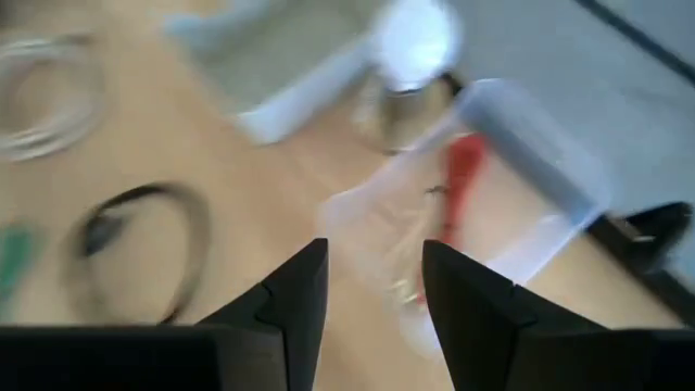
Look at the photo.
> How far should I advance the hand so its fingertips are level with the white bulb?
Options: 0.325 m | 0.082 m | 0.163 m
0.163 m
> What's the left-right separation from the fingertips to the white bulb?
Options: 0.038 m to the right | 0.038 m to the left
0.038 m to the right
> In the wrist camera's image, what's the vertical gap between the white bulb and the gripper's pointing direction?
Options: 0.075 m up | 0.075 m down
0.075 m up
